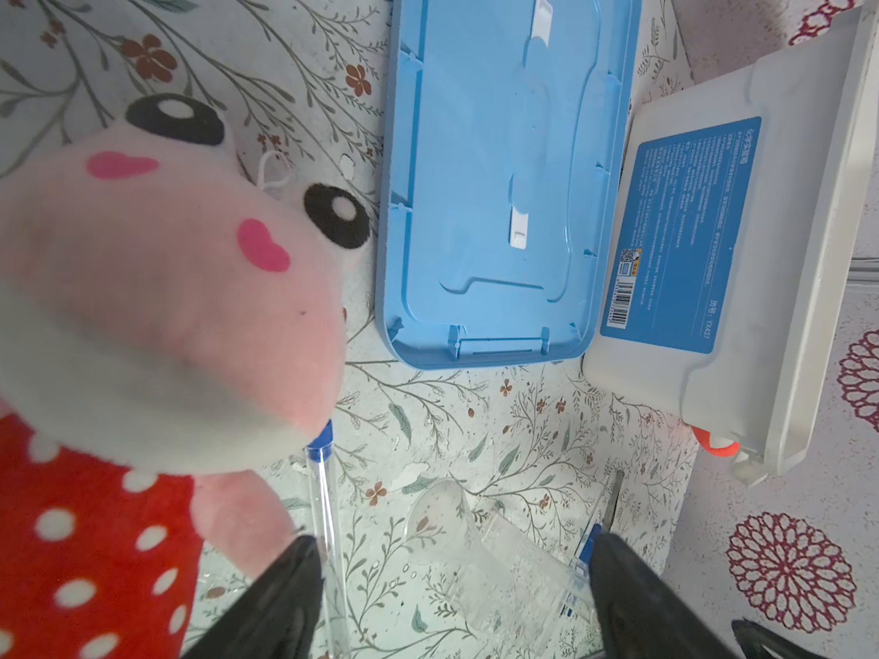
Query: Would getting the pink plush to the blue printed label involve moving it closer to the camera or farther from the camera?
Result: farther
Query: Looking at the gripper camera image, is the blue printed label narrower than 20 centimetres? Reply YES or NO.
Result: YES
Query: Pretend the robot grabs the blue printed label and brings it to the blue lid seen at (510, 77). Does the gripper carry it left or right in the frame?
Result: left
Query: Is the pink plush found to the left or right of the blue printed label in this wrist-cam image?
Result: left
